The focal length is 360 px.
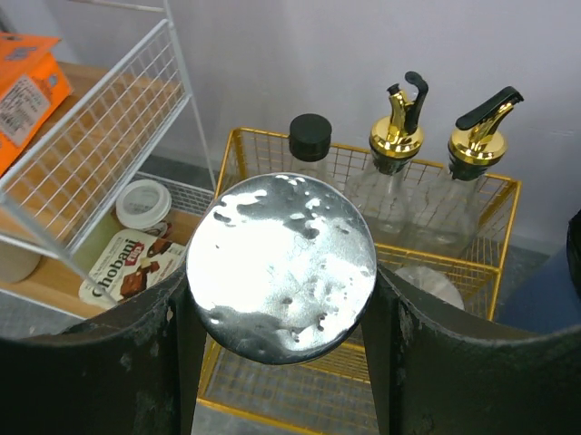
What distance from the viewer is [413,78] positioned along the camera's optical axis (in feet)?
0.652

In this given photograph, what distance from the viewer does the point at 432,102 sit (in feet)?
1.382

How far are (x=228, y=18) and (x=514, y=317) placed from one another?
47.2cm

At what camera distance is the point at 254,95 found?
0.498m

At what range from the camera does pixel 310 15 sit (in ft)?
1.262

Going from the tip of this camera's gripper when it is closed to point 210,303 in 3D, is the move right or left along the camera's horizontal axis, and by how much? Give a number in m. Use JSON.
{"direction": "left", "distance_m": 0.021}

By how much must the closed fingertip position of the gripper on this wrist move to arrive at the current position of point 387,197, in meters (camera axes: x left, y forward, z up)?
(-0.079, 0.129, 0.035)

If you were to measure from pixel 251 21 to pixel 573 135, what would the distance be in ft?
1.287

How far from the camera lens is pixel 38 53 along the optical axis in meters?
0.301

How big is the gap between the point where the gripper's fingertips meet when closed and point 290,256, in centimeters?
4.1

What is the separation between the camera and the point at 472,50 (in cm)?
36.1

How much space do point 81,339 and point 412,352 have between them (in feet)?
0.229

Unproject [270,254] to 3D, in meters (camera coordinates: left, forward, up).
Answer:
(0.005, 0.109, -0.011)

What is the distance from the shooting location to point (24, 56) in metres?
0.299

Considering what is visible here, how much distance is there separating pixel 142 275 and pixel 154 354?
0.399 meters

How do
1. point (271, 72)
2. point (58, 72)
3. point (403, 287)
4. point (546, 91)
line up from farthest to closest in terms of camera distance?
point (271, 72) → point (546, 91) → point (58, 72) → point (403, 287)

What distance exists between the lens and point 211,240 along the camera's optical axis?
11.1 centimetres

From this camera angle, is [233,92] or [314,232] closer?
[314,232]

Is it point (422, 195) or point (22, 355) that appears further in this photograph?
point (422, 195)

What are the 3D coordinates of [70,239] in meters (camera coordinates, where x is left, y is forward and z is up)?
(0.156, 0.251, -0.015)

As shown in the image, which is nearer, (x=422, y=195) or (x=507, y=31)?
(x=422, y=195)

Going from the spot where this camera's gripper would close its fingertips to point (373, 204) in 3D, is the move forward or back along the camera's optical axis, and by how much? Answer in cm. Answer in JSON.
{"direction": "forward", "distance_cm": 13.5}

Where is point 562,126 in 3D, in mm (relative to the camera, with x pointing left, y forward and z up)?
(-308, 395, 103)

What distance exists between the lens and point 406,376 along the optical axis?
87 mm

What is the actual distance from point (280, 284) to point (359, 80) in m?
0.383

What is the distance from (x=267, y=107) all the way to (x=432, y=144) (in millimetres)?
233

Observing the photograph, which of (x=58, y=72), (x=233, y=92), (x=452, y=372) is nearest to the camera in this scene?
(x=452, y=372)
